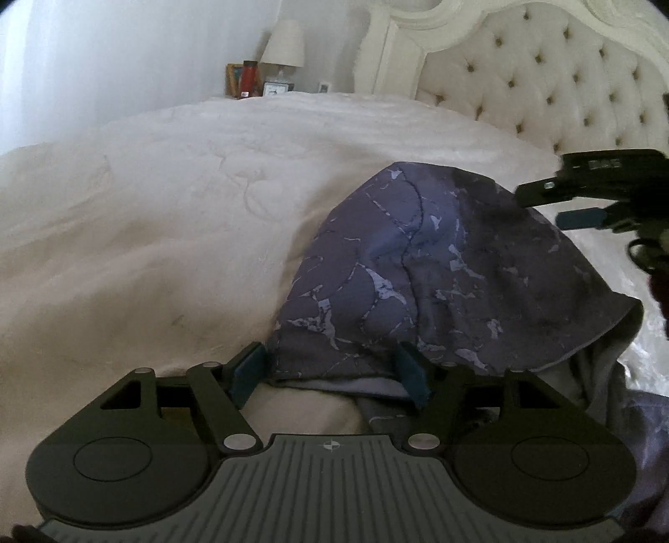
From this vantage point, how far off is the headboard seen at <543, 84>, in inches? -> about 28 in
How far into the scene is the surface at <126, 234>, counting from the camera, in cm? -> about 18 cm
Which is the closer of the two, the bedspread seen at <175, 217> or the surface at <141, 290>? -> the surface at <141, 290>
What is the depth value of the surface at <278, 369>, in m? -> about 0.13 m
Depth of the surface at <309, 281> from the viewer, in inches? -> about 7 in
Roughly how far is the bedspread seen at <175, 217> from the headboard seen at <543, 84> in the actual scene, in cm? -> about 115 cm
